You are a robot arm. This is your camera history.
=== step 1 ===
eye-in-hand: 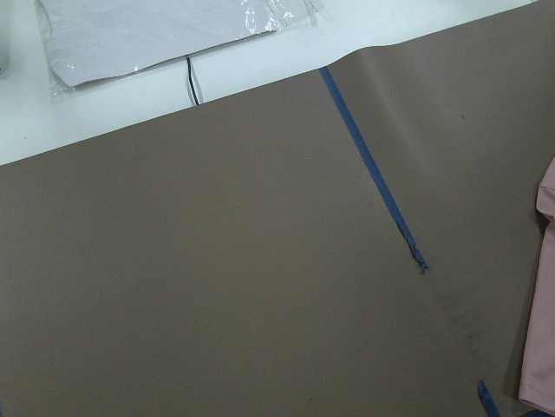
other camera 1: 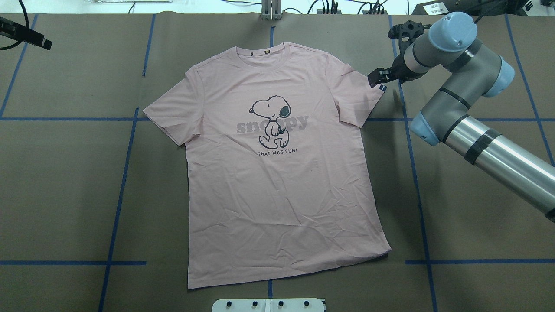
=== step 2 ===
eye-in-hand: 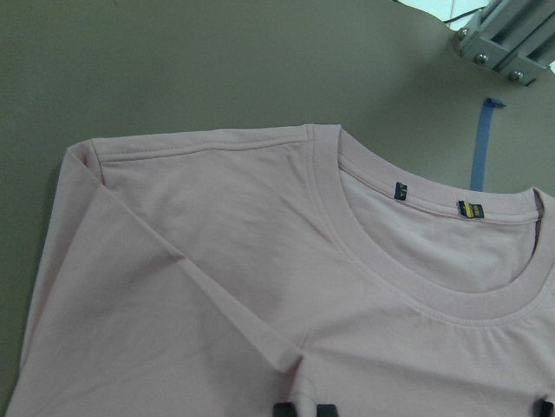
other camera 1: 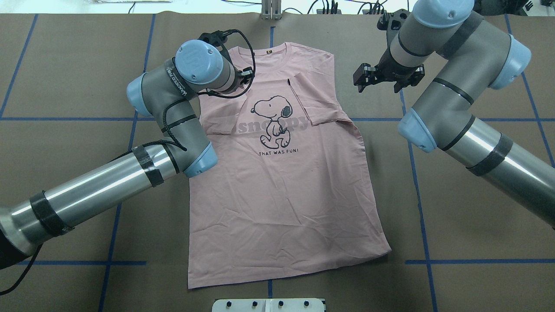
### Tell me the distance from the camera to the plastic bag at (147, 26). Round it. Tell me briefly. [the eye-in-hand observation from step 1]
Estimated at 0.61 m.

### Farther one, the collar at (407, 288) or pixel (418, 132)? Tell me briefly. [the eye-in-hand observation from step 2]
Pixel (418, 132).

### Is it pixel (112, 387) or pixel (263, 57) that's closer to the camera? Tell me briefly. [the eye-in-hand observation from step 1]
Pixel (112, 387) is closer.

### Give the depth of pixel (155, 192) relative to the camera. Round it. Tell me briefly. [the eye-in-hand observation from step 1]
The camera is 0.42 m from pixel (155, 192).

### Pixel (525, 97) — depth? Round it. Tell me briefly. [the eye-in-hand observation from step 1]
0.46 m.

